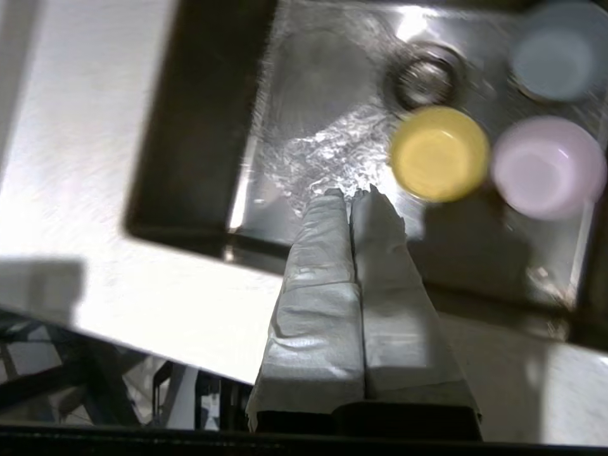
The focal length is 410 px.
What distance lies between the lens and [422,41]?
0.55m

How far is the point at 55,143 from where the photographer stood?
0.42 meters

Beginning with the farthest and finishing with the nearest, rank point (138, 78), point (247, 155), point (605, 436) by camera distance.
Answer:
1. point (247, 155)
2. point (138, 78)
3. point (605, 436)

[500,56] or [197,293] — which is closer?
[197,293]

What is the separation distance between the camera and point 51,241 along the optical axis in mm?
414

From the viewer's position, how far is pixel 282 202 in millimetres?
589

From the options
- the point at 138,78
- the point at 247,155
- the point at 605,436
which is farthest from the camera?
the point at 247,155

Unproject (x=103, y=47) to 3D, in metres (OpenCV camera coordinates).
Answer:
(-0.204, -0.184, 0.412)

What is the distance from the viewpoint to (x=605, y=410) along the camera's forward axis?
291 millimetres

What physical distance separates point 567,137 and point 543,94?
6.1 centimetres

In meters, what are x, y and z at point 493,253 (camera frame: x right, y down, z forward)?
(0.243, 0.032, 0.522)

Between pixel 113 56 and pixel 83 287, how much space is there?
234mm

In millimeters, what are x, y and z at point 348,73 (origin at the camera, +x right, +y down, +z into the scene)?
(62, -219, 577)

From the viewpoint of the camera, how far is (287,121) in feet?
1.95

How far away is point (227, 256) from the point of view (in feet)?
1.37

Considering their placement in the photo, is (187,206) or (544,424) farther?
(187,206)

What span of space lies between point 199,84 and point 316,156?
0.19 meters

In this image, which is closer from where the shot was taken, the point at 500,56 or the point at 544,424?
the point at 544,424

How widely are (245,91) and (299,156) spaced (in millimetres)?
117

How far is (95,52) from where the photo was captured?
0.41 m

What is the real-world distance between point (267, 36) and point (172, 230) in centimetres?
32.7

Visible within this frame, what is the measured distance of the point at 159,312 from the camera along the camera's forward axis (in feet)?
1.25

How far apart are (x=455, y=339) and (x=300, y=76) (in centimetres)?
42.9
